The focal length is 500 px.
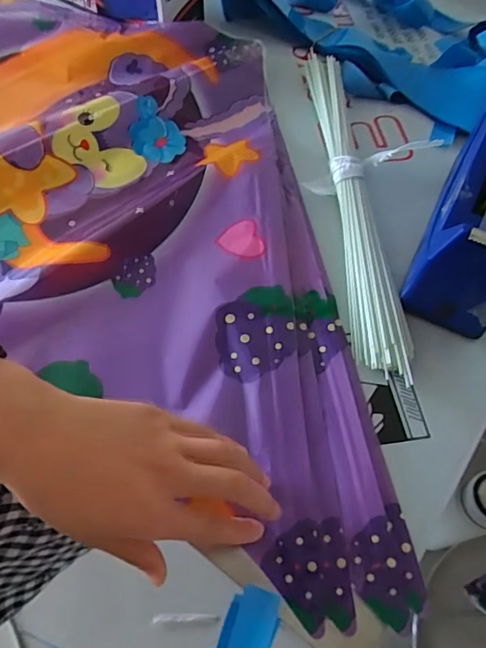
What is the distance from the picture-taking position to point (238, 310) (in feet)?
1.305

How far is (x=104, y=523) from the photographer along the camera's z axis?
0.263 metres

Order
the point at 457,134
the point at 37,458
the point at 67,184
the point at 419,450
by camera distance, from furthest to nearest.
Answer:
the point at 457,134 → the point at 67,184 → the point at 419,450 → the point at 37,458

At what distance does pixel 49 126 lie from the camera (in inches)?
18.78

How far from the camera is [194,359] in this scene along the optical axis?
384 mm

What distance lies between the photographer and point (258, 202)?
450mm

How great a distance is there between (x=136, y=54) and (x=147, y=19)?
0.062 metres

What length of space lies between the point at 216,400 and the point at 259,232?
15.4 cm

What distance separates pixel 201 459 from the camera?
0.291 m

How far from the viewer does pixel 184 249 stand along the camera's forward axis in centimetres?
43.1

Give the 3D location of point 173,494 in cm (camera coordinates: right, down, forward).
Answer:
(-3.9, 9.5, 27.9)

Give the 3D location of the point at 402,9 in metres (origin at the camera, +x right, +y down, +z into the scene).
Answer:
(0.198, -0.389, 0.620)

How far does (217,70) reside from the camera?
0.532 meters

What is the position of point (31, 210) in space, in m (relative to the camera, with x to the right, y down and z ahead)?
(-0.191, -0.103, 0.453)

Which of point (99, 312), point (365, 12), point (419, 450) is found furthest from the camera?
point (365, 12)

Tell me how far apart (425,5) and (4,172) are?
1.770 feet

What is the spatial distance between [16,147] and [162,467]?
0.352 meters

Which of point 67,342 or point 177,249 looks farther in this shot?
point 177,249

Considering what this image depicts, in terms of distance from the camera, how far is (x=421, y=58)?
1.976ft

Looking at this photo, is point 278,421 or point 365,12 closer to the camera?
point 278,421

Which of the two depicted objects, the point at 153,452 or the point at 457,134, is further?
the point at 457,134

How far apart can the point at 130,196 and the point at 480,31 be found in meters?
0.476

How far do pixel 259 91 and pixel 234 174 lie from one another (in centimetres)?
12.9
